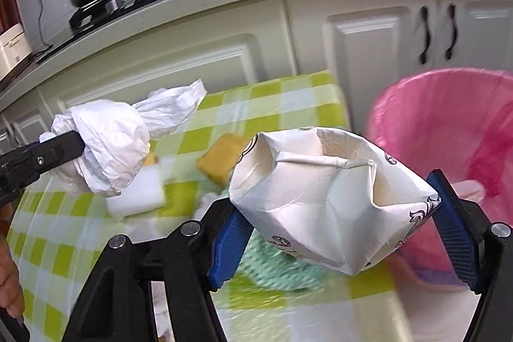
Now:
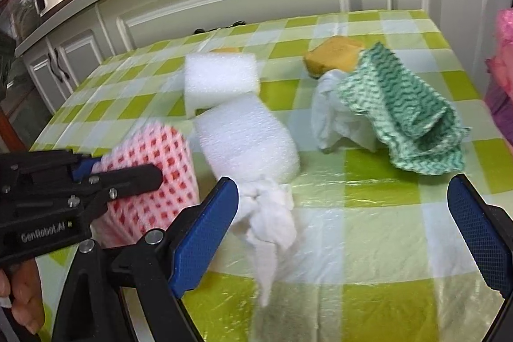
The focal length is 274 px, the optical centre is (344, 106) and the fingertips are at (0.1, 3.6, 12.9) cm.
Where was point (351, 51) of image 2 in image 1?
[235, 153]
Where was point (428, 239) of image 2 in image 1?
[292, 337]
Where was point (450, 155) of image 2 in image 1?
[308, 269]
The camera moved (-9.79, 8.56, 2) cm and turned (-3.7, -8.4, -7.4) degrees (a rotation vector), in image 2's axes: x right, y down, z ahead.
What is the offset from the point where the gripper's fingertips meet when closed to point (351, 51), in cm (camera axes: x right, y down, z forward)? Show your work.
Same point in image 1: (235, 153)
Lens distortion: too large to triangulate
Depth by eye ≈ 30.6 cm
Right of the camera = (x - centre x) × depth / focal length = (351 - 344) × 30.6 / 274 = 0.8 cm
Down from the camera = (y - centre y) × depth / focal length = (51 - 106) × 30.6 / 274 = -6.1 cm
Offset = (right, down, depth) - fingertips = (0.8, -6.1, 30.6) - (0.1, 3.6, 12.9) = (0.7, -9.7, 17.7) cm
Would closing now pinch that exact spot? no
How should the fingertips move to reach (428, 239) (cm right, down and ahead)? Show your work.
Same point in image 1: (292, 337)
Lens distortion: too large to triangulate
Depth by eye ≈ 16.1 cm
Right of the camera ≈ 5.7 cm
Down from the camera ≈ 8.9 cm
Offset = (right, down, depth) - fingertips = (5.7, 8.9, 16.1) - (0.1, 3.6, 12.9) = (5.6, 5.3, 3.2) cm
Would closing now pinch that exact spot? no
